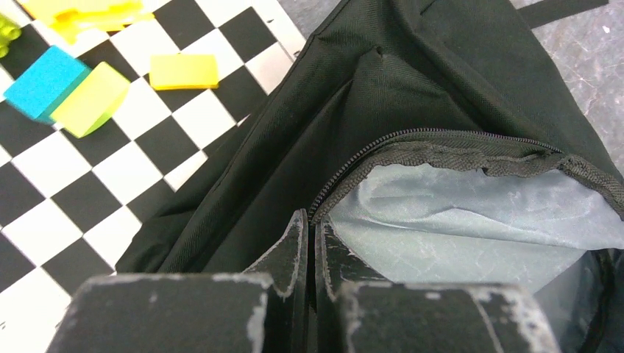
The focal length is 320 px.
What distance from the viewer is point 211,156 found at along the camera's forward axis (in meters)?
0.253

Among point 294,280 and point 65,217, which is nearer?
point 294,280

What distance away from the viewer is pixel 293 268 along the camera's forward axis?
8.1 centimetres

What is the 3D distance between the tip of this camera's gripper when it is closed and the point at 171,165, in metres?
0.164

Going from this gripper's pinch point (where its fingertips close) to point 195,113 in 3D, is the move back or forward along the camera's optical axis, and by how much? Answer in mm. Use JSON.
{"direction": "forward", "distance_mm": 114}

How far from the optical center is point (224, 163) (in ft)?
0.818

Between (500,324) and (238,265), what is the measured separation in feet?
0.674

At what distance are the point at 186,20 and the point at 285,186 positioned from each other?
6.50 inches

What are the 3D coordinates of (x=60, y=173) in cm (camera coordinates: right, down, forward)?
(-19.7, -0.3, 24.1)

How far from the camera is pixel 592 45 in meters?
0.366

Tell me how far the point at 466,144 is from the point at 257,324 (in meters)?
0.168

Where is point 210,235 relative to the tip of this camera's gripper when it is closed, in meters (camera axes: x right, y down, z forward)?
(-0.071, 0.022, 0.070)

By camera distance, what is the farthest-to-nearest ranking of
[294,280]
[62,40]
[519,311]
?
[62,40] > [294,280] > [519,311]

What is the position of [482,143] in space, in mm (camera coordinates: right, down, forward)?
(90, -19, 173)

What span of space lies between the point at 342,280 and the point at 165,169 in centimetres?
22.8

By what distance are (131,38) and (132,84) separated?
36mm

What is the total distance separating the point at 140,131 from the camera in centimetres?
25.4

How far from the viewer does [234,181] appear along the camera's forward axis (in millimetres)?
220

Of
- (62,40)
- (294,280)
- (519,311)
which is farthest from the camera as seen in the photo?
(62,40)

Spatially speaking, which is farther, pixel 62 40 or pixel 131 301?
pixel 62 40

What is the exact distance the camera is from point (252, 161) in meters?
0.222

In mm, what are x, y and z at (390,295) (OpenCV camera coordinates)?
(7, 12, 32)

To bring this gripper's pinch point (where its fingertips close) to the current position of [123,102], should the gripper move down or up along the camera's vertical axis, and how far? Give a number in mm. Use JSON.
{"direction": "up", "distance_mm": 78}

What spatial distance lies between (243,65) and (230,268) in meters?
0.168

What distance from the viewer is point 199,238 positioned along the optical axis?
215 millimetres

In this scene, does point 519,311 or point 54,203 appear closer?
point 519,311

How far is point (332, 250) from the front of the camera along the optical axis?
0.095 m
